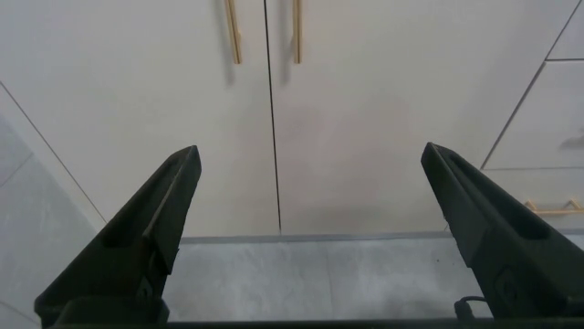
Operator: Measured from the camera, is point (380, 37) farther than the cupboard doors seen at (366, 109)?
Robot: no
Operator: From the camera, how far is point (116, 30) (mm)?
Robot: Maybe 361 millimeters.
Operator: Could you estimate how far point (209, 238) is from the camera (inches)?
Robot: Depth: 30.3 inches.
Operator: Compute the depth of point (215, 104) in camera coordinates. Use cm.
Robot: About 43.3 centimeters.
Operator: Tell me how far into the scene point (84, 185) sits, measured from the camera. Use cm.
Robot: Roughly 54.5 centimeters from the viewpoint.
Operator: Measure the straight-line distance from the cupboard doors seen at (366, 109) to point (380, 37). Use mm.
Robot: That's roughly 105 millimeters.
